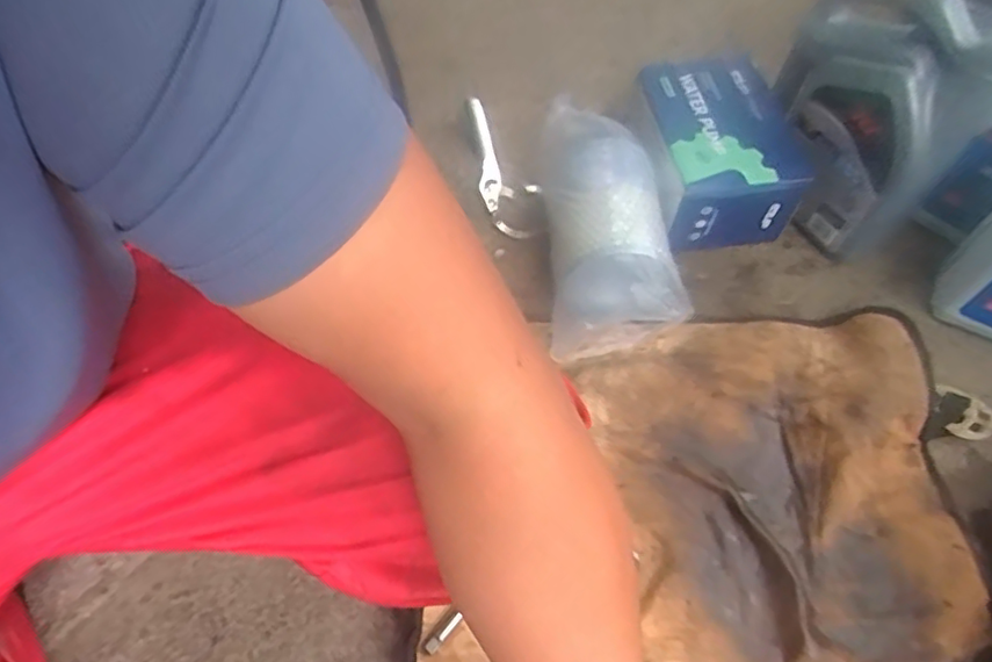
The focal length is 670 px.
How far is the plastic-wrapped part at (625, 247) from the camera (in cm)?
79.8
